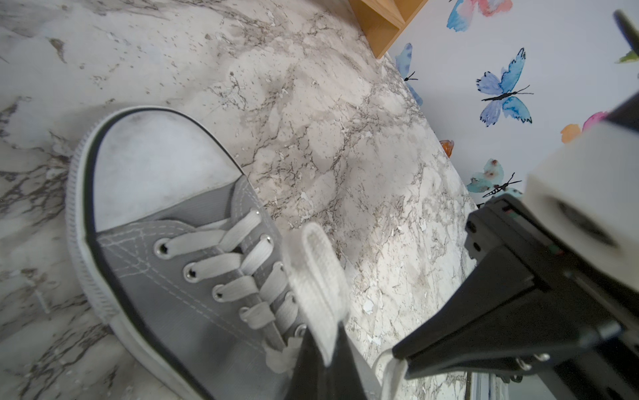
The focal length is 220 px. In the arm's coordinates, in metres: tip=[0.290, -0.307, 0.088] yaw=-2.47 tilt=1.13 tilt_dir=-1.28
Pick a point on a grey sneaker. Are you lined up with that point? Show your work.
Grey sneaker: pixel (176, 239)
Spot straight below the gripper: (293, 332)
Offset right in the picture ≈ -0.059 m
Offset up in the picture ≈ 0.034 m
Picture right, in the arm's axes = (cos(yaw), sin(yaw)) = (cos(-2.47), sin(-2.47)) = (-0.783, -0.622)
Picture up, in the arm's axes = (-sin(yaw), cos(yaw)) = (0.622, -0.783)
Move = offset right × picture right + offset up × picture up = -0.059 × (-0.783, -0.622) + 0.034 × (0.622, -0.783) = (0.067, 0.010) m
Goal = tip + move = (0.290, -0.307) + (0.067, 0.010) = (0.357, -0.297) m
Distance to move = √(0.067² + 0.010²) = 0.068 m
Lined up (within 0.02 m)? 0.068 ≥ 0.02, so no
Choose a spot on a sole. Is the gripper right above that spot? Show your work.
Sole: pixel (98, 290)
Spot straight below the gripper: (293, 332)
Offset right in the picture ≈ -0.081 m
Offset up in the picture ≈ 0.014 m
Picture right, in the arm's axes = (cos(yaw), sin(yaw)) = (cos(-2.47), sin(-2.47)) = (-0.783, -0.622)
Picture up, in the arm's axes = (-sin(yaw), cos(yaw)) = (0.622, -0.783)
Move = offset right × picture right + offset up × picture up = -0.081 × (-0.783, -0.622) + 0.014 × (0.622, -0.783) = (0.072, 0.039) m
Goal = tip + move = (0.290, -0.307) + (0.072, 0.039) = (0.362, -0.268) m
Distance to move = √(0.072² + 0.039²) = 0.082 m
Lined up (within 0.02 m)? 0.082 ≥ 0.02, so no
